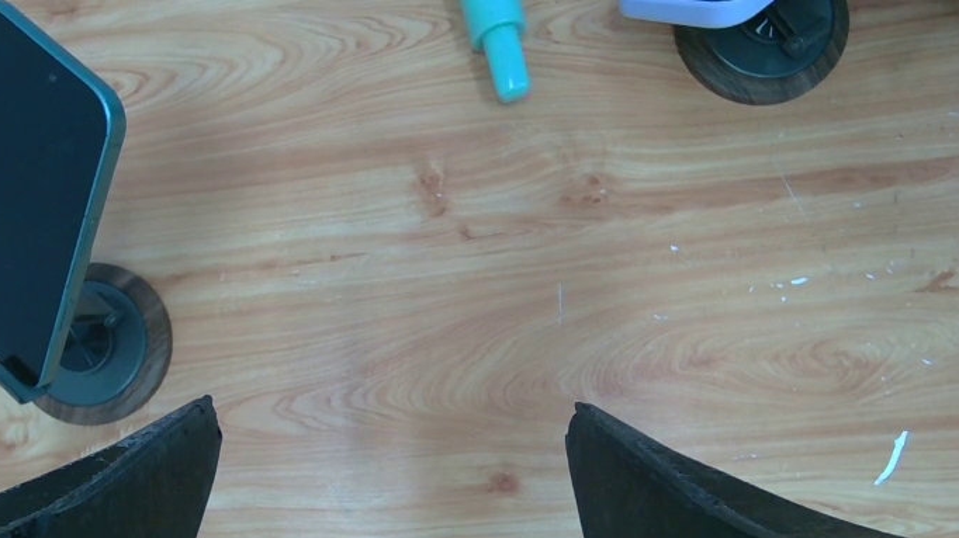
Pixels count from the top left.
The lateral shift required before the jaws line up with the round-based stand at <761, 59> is 20 centimeters right.
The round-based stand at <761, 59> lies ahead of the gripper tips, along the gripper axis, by 25 centimeters.
